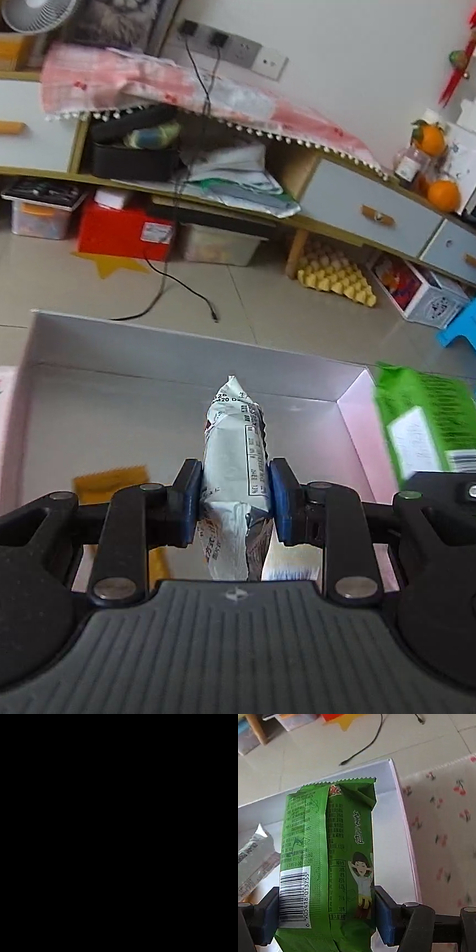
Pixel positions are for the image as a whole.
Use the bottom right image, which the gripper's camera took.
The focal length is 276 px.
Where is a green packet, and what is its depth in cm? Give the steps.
Position in the image: (327, 852)
Opposite edges: (280, 874), (373, 872)
Size in pixels = sqrt((373 - 280)**2 + (874 - 872)**2) = 93 px
Real size ~ 4.2 cm
Depth = focal length * real size / size in pixels = 276 * 4.2 / 93 = 12.5 cm
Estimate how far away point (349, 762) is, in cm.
81.0
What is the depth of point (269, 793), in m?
0.91
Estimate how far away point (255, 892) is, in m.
0.29
